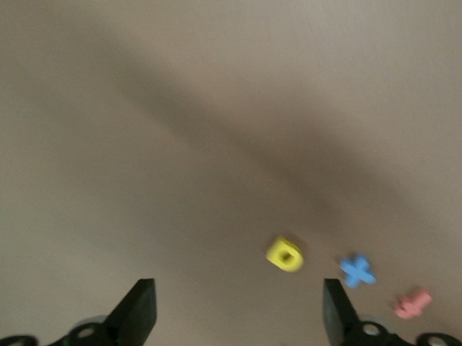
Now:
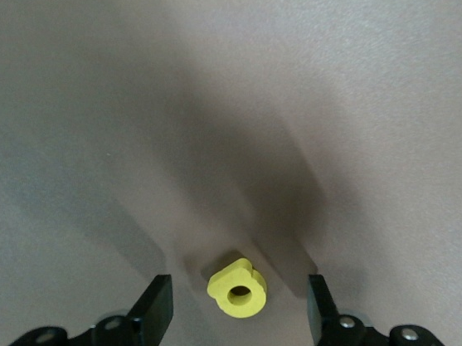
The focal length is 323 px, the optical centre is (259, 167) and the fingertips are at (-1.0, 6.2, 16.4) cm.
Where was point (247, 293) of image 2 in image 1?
[291, 257]
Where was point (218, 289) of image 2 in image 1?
[271, 255]
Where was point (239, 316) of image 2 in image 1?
[287, 271]
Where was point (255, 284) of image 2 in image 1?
[292, 250]
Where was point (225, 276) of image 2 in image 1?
[274, 249]
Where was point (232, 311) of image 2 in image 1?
[283, 267]
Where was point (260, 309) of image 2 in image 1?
[300, 267]
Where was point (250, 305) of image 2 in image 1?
[294, 264]
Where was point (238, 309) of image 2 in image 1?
[286, 267]
